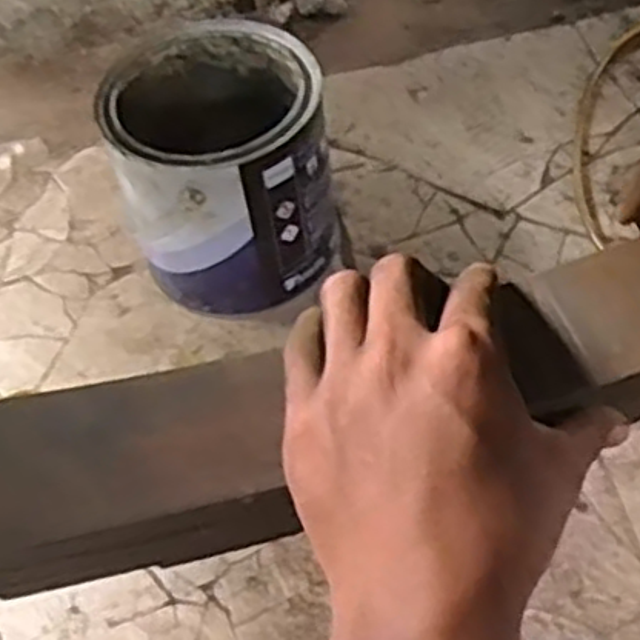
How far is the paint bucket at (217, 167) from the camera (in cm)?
70.0
